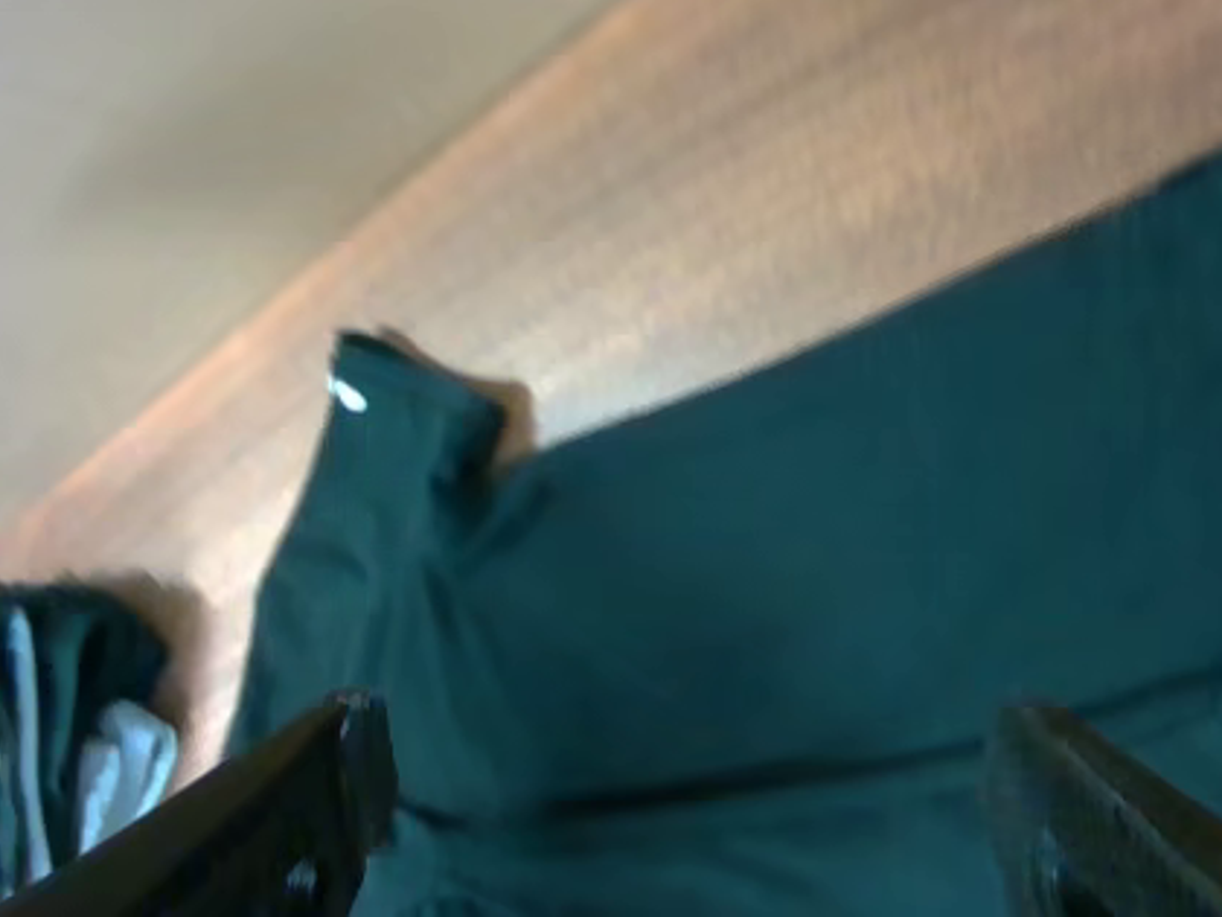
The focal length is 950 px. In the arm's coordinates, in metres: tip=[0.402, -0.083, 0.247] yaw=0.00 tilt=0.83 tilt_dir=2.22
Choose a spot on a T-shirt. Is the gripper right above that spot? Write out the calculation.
T-shirt: pixel (1054, 496)
Going straight down, the gripper lands at: (1131, 633)
Gap right in the picture ≈ -0.021 m
Gap up in the picture ≈ 0.045 m
Picture right, in the arm's axes = (cos(yaw), sin(yaw)) = (cos(0.00), sin(0.00)) = (1.000, 0.000)
Picture up, in the arm's axes = (-sin(yaw), cos(yaw)) = (0.000, 1.000)
Move = gap right * picture right + gap up * picture up = -0.021 * (1.000, 0.000) + 0.045 * (0.000, 1.000) = (-0.021, 0.045) m
Goal = tip + move = (0.402, -0.083) + (-0.021, 0.045) = (0.381, -0.038) m
Length of the move = sqrt((-0.021)^2 + 0.045^2) = 0.050 m
Lined up (within 0.02 m)? 0.050 >= 0.02, so no
